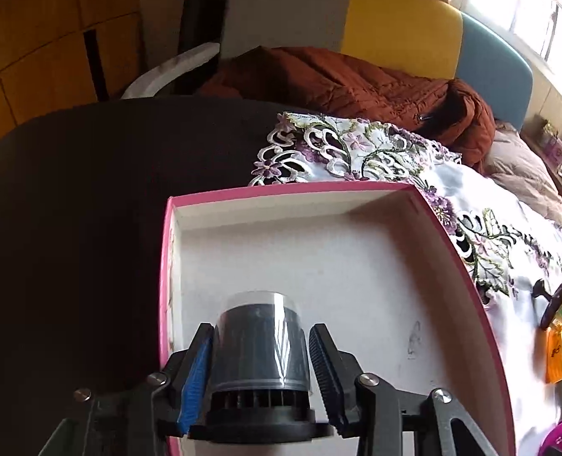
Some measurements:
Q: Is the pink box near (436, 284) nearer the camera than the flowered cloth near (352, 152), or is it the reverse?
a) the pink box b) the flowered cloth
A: a
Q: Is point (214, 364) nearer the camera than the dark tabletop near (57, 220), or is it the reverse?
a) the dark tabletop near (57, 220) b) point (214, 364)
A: b
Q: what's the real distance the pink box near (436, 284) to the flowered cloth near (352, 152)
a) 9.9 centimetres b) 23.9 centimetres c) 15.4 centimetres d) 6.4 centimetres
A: c
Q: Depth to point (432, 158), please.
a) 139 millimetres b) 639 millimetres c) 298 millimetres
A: c
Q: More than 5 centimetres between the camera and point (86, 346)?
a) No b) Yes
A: b
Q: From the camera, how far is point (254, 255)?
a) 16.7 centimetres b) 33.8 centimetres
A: a
